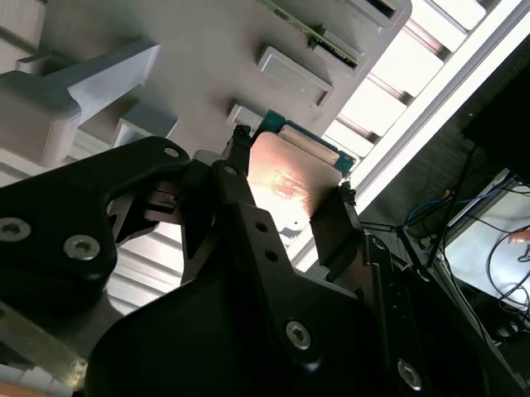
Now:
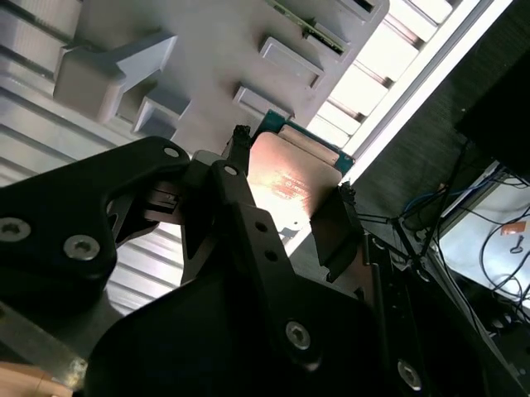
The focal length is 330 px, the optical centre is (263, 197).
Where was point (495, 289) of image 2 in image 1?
[502, 298]
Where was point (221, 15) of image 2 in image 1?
[212, 21]
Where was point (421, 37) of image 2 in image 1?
[446, 46]
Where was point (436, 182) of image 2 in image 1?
[441, 188]
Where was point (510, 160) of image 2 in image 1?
[521, 168]
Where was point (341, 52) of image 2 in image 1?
[355, 65]
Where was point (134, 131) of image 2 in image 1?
hidden
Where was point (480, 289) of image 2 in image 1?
[486, 298]
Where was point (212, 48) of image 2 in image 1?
[202, 59]
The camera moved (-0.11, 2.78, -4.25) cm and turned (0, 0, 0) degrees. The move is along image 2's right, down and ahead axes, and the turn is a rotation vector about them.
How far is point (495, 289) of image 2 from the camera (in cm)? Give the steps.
Match in image 1: (502, 298)
Lens distortion: small
With the camera's turn undone = (502, 298) rotated by (0, 0, 0) degrees = (502, 298)
Parallax in y = 298 - 289 = 9 px, too small to triangulate
Depth ≈ 145.8 cm
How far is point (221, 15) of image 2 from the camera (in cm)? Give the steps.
Match in image 1: (212, 21)
Lens distortion: small
With the camera's turn undone = (212, 21) rotated by (0, 0, 0) degrees = (212, 21)
Parallax in x = 212 - 221 = -9 px, too small to triangulate
Depth ≈ 27.1 cm
